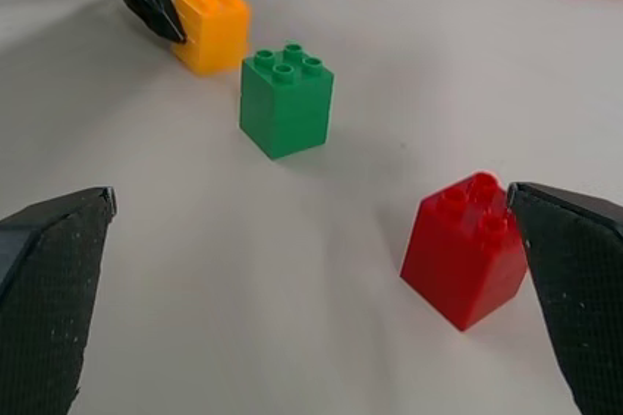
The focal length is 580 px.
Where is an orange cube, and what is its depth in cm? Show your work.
Pixel: (213, 12)
Endpoints: (183, 26), (248, 30)
Apparent size = sqrt((248 - 183)^2 + (30 - 26)^2) = 65 px
Real size ≈ 3.6 cm
Depth = focal length * real size / apparent size = 580 * 3.6 / 65 = 32.1 cm
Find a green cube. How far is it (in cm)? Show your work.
Pixel: (288, 85)
Endpoints: (287, 44), (287, 154)
Apparent size = 154 - 44 = 110 px
Real size ≈ 5.1 cm
Depth = focal length * real size / apparent size = 580 * 5.1 / 110 = 26.9 cm
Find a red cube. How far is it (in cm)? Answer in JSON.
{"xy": [463, 263], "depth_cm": 18.9}
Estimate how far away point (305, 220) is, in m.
0.243
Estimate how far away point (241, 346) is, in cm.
19.2
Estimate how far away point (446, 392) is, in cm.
18.3
